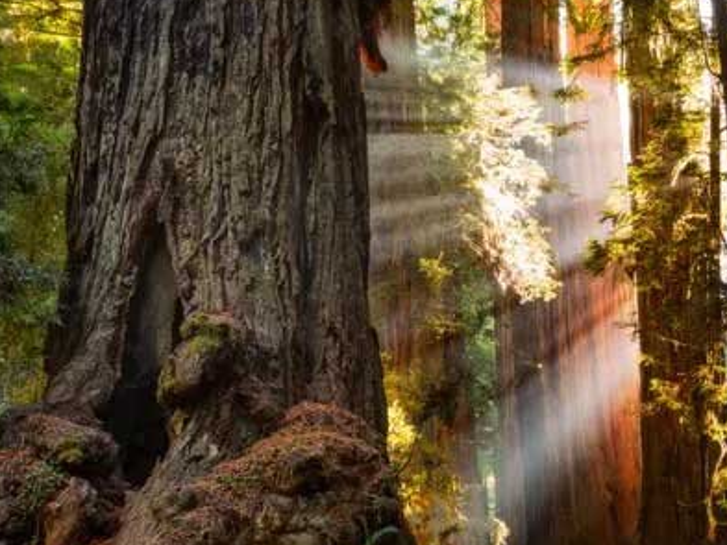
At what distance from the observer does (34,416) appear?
15.9 ft

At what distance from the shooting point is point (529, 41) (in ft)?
45.4

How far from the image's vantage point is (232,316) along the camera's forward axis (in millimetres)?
5117

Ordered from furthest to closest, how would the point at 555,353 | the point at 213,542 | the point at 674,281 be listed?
the point at 555,353, the point at 674,281, the point at 213,542

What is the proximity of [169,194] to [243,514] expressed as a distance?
78.5 inches

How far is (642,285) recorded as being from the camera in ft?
30.7

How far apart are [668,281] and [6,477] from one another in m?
6.79

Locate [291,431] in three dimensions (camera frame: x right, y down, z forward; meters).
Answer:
(-0.35, 0.78, 4.71)

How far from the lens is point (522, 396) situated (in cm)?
1351

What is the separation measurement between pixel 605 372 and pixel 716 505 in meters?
3.23

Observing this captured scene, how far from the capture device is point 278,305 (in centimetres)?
528

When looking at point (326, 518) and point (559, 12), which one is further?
point (559, 12)

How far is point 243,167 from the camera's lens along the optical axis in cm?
543

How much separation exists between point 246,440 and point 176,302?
102 centimetres

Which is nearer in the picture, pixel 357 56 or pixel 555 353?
pixel 357 56

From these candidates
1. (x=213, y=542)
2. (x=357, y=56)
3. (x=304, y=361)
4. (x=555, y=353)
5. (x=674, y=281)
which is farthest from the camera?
(x=555, y=353)

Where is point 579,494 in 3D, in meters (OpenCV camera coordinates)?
(2.81, 2.88, 12.45)

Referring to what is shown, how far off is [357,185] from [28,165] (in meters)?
2.26

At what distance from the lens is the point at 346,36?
6.22 meters

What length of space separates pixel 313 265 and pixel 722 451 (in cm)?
617

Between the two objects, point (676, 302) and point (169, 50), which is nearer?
point (169, 50)

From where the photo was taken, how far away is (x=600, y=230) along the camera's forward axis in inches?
542

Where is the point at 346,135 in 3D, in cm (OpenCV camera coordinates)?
(-10, -84, 596)
